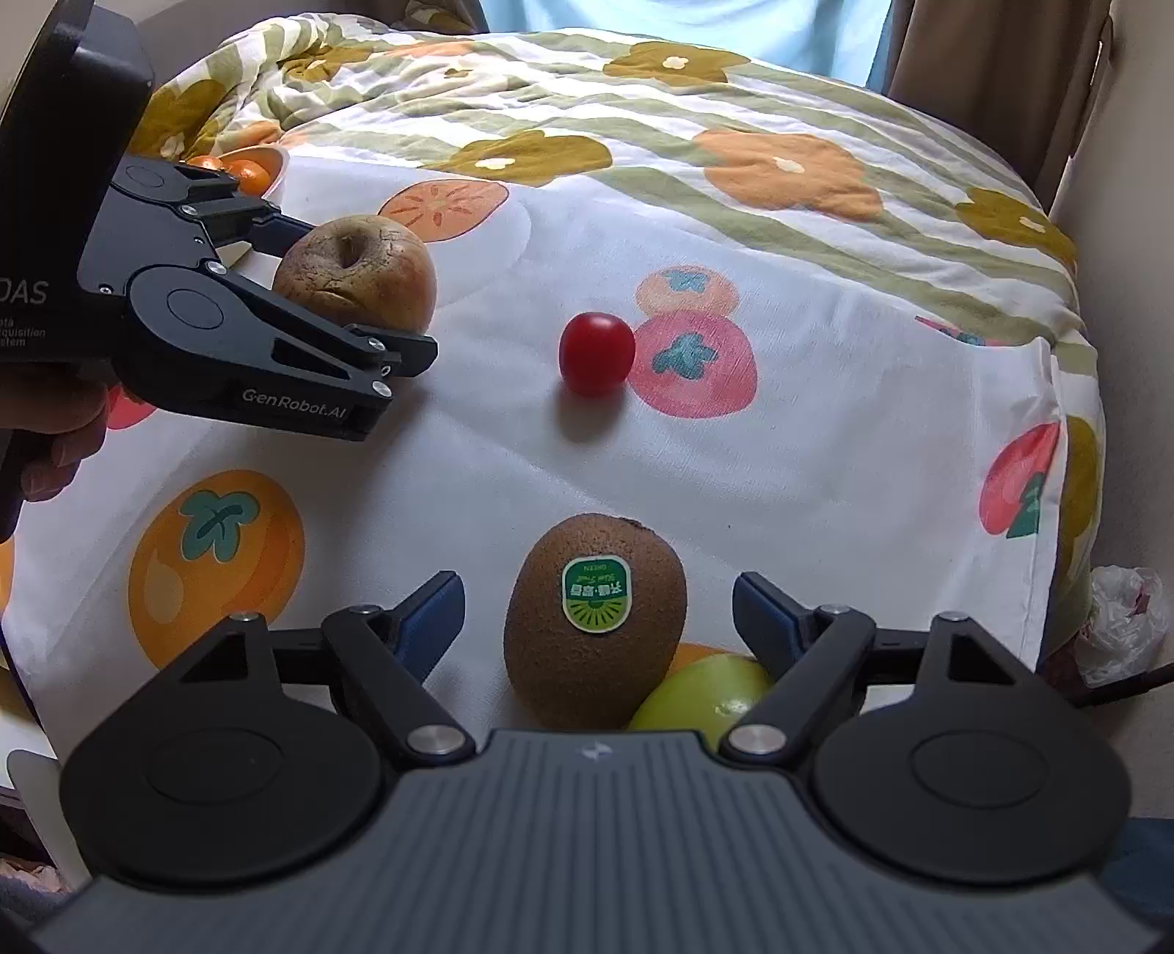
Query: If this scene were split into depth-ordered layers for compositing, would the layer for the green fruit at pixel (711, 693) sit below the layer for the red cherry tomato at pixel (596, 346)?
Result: no
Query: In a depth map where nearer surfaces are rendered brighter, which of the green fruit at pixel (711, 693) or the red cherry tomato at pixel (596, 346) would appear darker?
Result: the red cherry tomato
